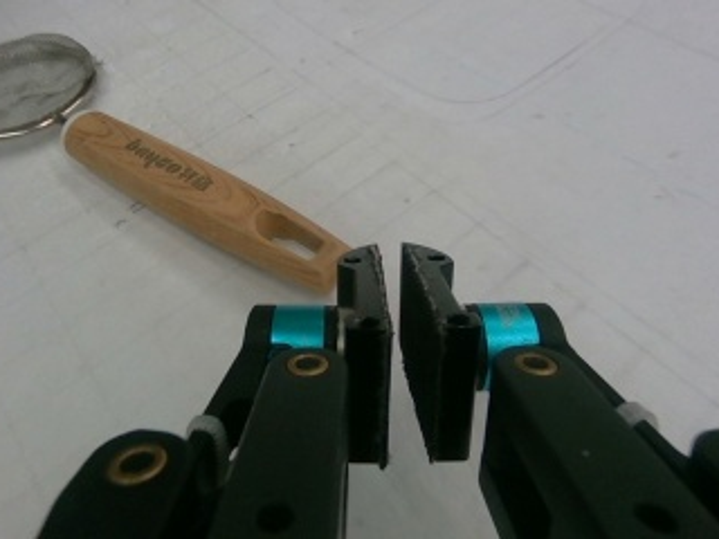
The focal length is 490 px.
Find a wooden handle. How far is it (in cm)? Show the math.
Location: (194, 194)
Endpoints: (188, 226), (218, 169)
Size in the image = √((218 − 188)² + (226 − 169)²) = 64 px
Real size ≈ 2.0 cm
Depth = focal length × real size ÷ size in the image = 490 × 2.0 ÷ 64 = 15.3 cm
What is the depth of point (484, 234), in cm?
15.5
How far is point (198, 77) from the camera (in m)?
0.213
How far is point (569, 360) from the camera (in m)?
0.070
